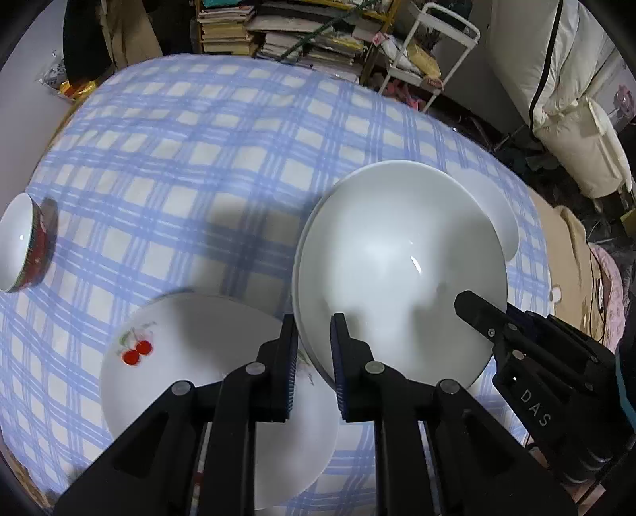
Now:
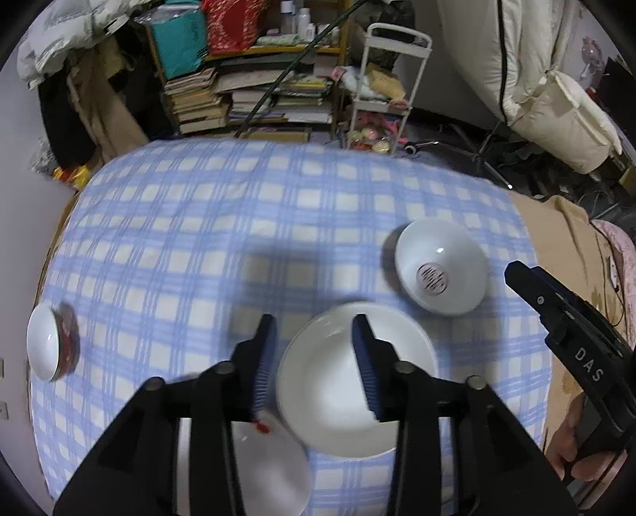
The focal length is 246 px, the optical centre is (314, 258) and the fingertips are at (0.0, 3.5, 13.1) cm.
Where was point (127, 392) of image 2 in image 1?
[103, 308]
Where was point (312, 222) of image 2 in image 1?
[358, 146]
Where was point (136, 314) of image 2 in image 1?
[137, 208]
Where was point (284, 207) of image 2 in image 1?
[332, 125]
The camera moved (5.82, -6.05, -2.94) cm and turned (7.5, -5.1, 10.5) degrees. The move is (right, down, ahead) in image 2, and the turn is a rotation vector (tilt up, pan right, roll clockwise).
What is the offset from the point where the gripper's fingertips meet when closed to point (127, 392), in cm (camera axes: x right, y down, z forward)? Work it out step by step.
Match in image 1: (103, 308)
Lens distortion: too large to triangulate
Estimated depth ≈ 19.4 cm
Right of the camera ≈ -22.3 cm
Down from the camera ≈ 16.0 cm
From the fingertips = (right, down, depth) - fingertips = (-22.3, 16.0, 19.4) - (0.0, 3.5, 13.1) = (-22.3, 12.5, 6.3) cm
Between the fingers? no
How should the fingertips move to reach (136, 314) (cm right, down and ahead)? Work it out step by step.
Match in image 1: (137, 208)
Lens distortion: too large to triangulate
Estimated depth ≈ 23.3 cm
Right of the camera ≈ -21.4 cm
Down from the camera ≈ 6.8 cm
From the fingertips = (right, down, depth) - fingertips = (-21.4, 6.8, 23.3) - (0.0, 3.5, 13.1) = (-21.4, 3.3, 10.2) cm
Between the fingers? no
